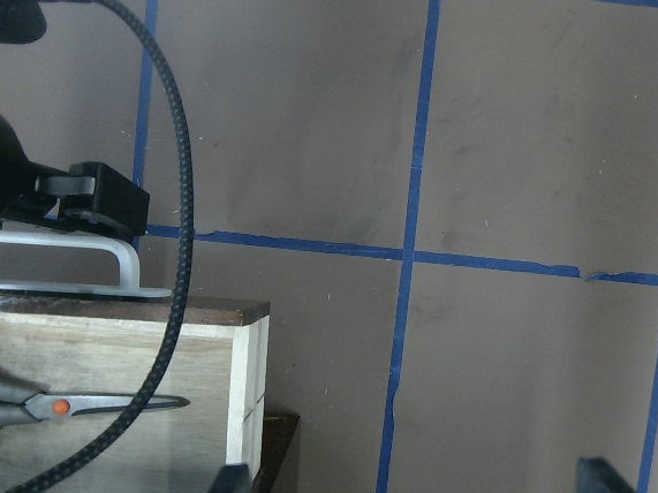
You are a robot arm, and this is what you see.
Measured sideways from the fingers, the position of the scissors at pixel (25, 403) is 23.3 cm to the left.
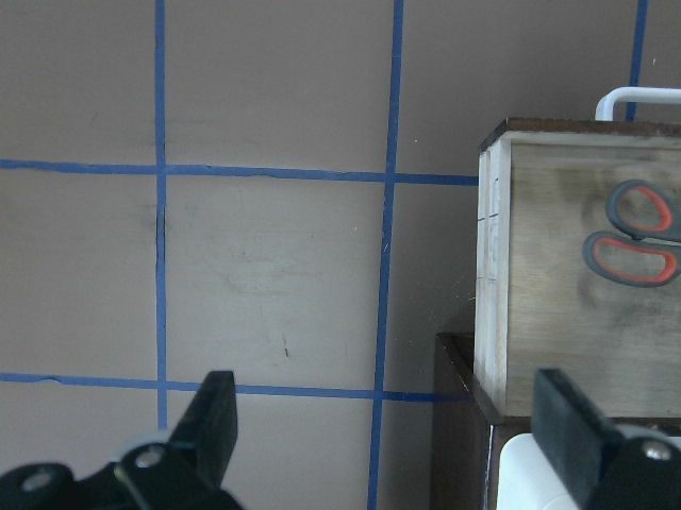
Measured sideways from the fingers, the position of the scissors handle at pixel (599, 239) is 18.9 cm to the right.
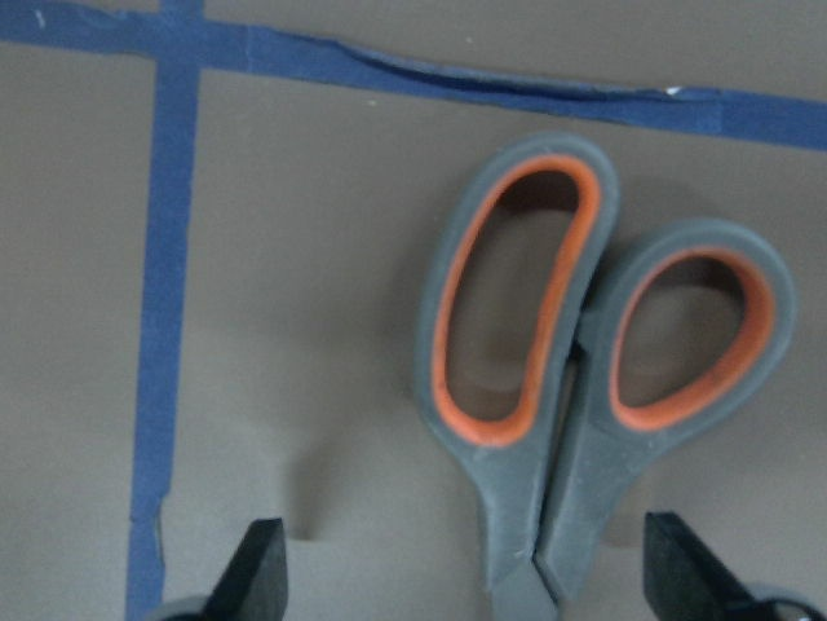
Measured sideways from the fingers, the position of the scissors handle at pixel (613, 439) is 3.2 cm to the right.
